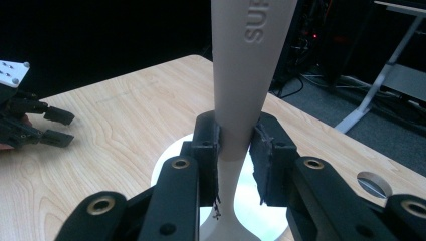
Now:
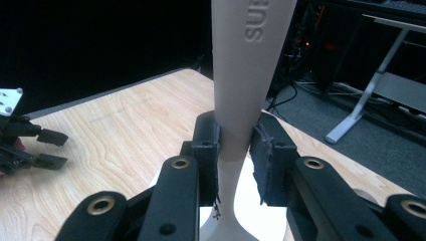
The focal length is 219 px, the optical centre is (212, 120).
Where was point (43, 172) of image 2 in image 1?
[50, 148]
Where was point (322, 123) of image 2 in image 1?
[328, 115]
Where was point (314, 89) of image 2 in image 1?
[321, 82]
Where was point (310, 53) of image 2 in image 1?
[318, 46]
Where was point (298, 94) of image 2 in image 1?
[305, 87]
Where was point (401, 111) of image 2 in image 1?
[410, 106]
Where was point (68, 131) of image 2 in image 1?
[75, 110]
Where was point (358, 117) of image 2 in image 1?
[365, 111]
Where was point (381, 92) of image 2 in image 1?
[390, 85]
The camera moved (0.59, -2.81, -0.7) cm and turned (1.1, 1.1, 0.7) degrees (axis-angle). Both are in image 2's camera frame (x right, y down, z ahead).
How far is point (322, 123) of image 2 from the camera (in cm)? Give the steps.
Same point in image 1: (328, 115)
Lens distortion: small
With the camera's turn undone = (328, 115) rotated by (-1.1, -1.1, -0.7) degrees = (323, 118)
Shift in y = 118 − 123 = -5 px, too small to triangulate
Depth ≈ 152.8 cm
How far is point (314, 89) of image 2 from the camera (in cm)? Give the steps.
Same point in image 1: (321, 82)
Lens distortion: small
With the camera's turn undone = (321, 82) rotated by (-1.1, -1.1, -0.7) degrees = (315, 85)
Shift in y = 85 − 89 = -4 px, too small to triangulate
Depth ≈ 187.3 cm
